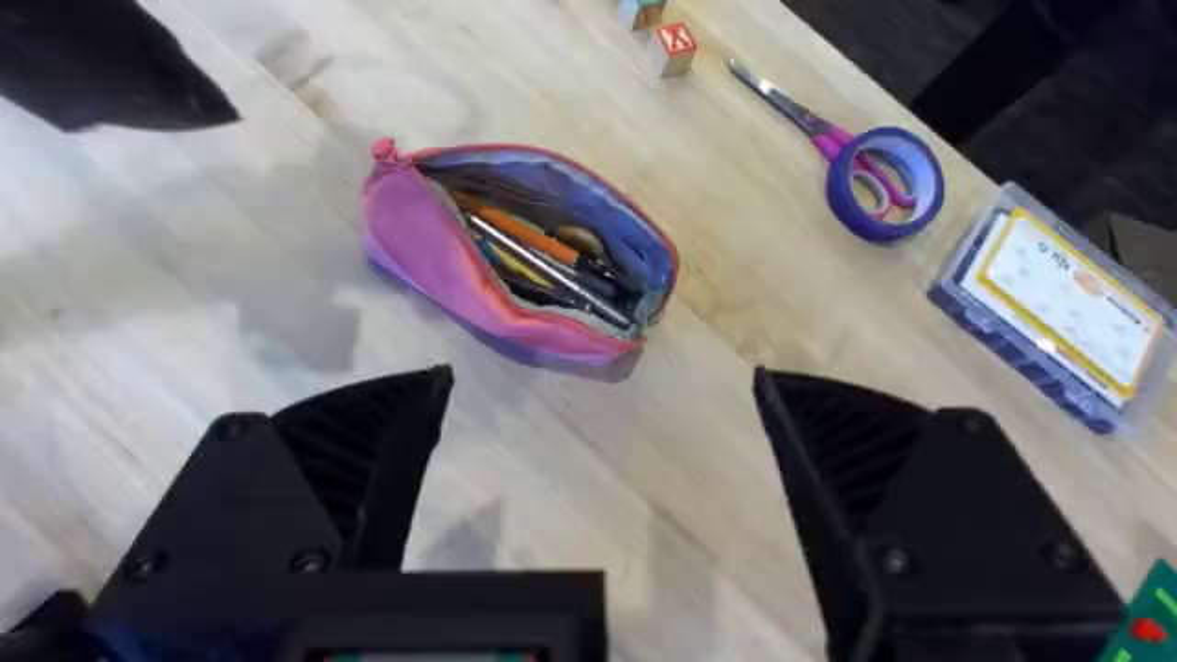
Query: Estimate the actual length of the pink bag near [418, 245]. Use centimetres. Digits only.
Result: 22.2
Query: would the pink bag near [418, 245] be more than 8.2 centimeters across
Write 1 for yes and 0 for no.
Result: 1
